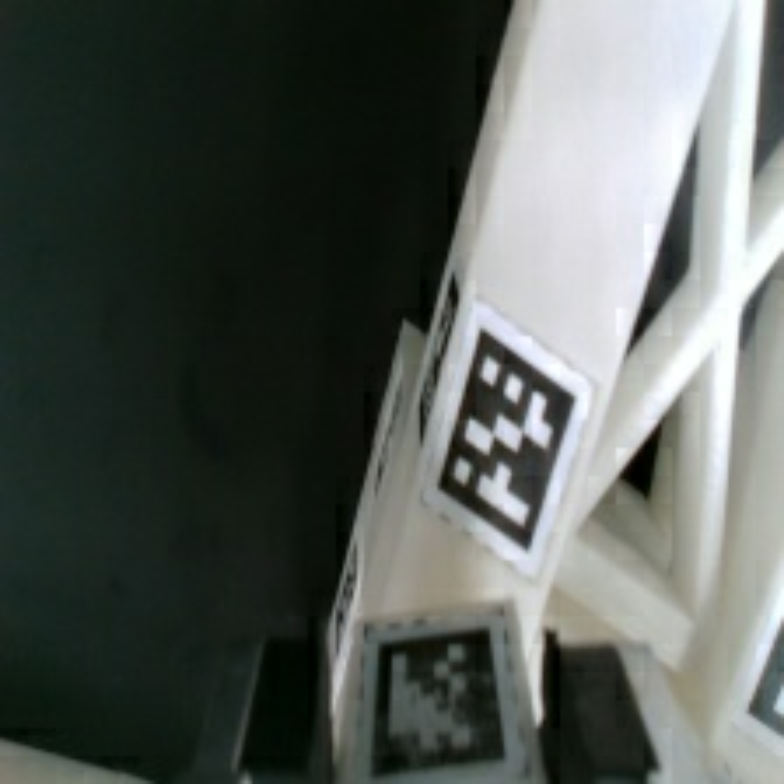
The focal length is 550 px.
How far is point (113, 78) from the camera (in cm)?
19.2
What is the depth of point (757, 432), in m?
0.126
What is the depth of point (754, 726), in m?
0.120
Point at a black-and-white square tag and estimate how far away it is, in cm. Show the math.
Pixel: (512, 411)
Edge pixels: (441, 417), (573, 461)
Apparent span = √((573 − 441)² + (461 − 417)²) = 139 px
True span ≈ 2.7 cm
Distance = focal length × true span ÷ apparent span = 550 × 2.7 ÷ 139 = 10.7 cm
